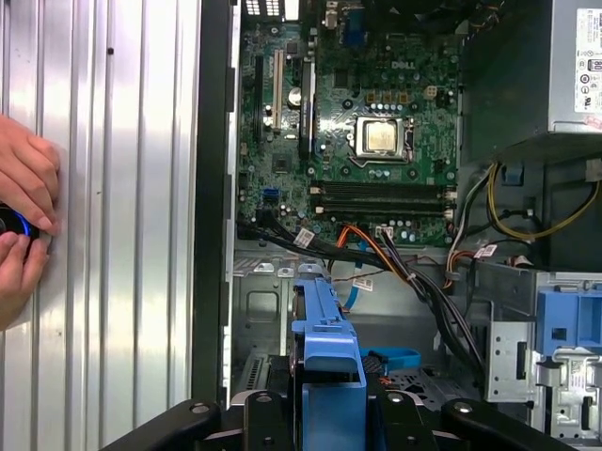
Input: For the log: distance between point <421, 304> and the slatted metal table located at <112, 235>? Round it.
Output: Around 0.38 m
Input: Estimate the true distance between point <450, 366> and point <502, 87>. Round it.
Output: Around 0.30 m
Input: Am I right that point <388, 190> is closer to the camera than point <502, 87>, or not? Reply YES or NO.
Output: NO
